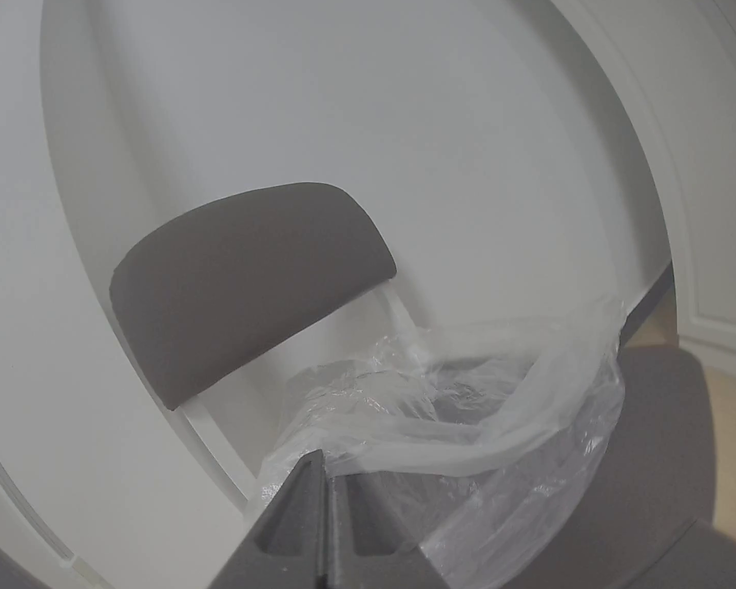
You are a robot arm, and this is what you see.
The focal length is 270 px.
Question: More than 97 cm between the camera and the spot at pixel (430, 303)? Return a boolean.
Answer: False

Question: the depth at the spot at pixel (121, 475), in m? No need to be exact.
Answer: 0.21 m

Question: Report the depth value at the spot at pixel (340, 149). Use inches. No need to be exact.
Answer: 20 in

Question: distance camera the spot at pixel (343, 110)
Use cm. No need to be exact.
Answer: 52 cm

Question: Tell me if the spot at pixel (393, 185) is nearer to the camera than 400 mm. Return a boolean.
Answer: False

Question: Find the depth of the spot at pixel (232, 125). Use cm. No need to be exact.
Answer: 47 cm

